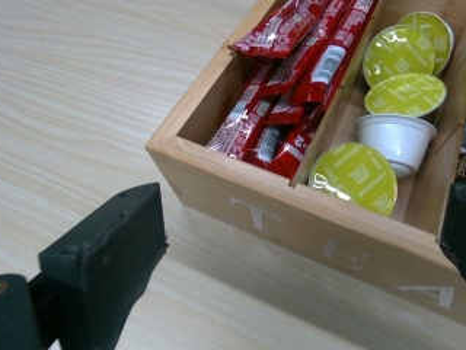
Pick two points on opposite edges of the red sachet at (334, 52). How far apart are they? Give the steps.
True size: about 1.7 cm
Opposite edges: (327, 47), (349, 61)
Size in the image = sqrt((349 - 327)^2 + (61 - 47)^2) = 26 px
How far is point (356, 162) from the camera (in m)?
0.19
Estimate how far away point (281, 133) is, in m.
0.21
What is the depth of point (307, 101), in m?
0.18
